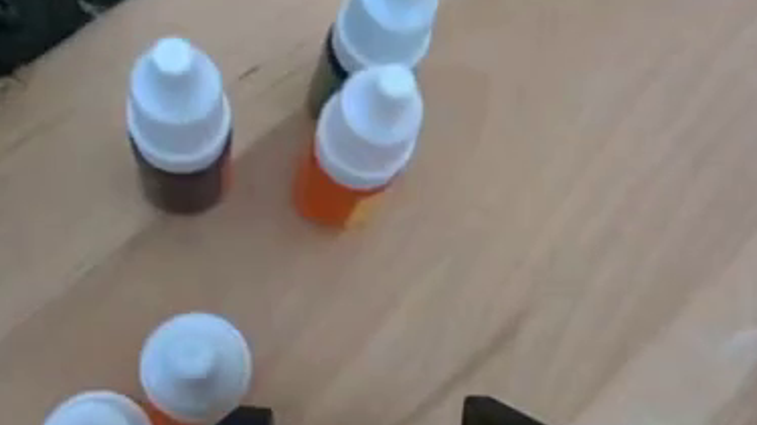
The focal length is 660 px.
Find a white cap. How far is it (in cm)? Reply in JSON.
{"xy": [179, 110], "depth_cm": 10.2}
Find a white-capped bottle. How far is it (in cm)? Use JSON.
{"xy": [381, 29], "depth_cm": 11.0}
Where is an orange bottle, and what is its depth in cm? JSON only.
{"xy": [369, 122], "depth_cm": 10.6}
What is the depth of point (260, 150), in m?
0.14
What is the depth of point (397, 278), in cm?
14.5
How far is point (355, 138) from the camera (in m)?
0.11
